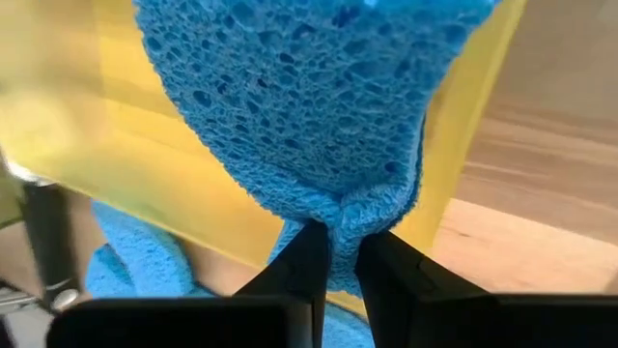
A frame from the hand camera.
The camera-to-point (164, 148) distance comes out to 9.1 in.
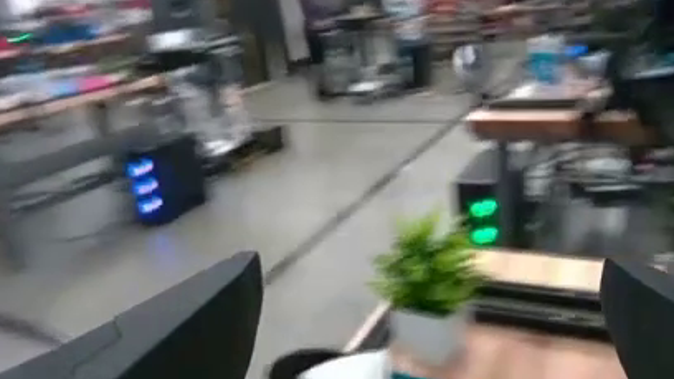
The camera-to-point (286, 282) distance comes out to 103.5 in.
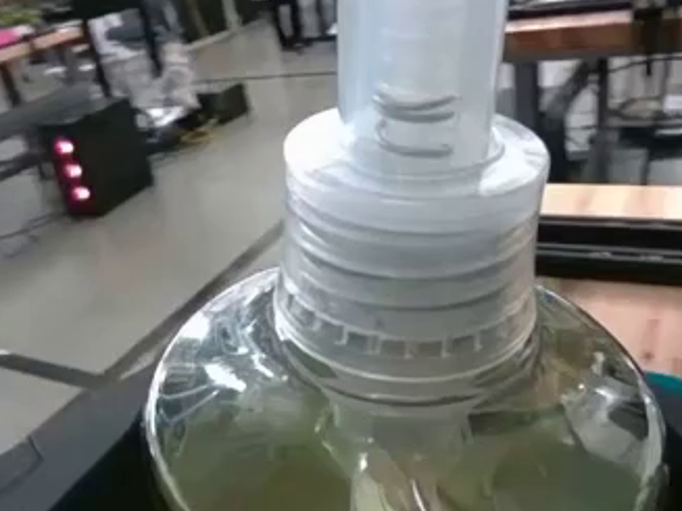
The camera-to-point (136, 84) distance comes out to 171.1 in.
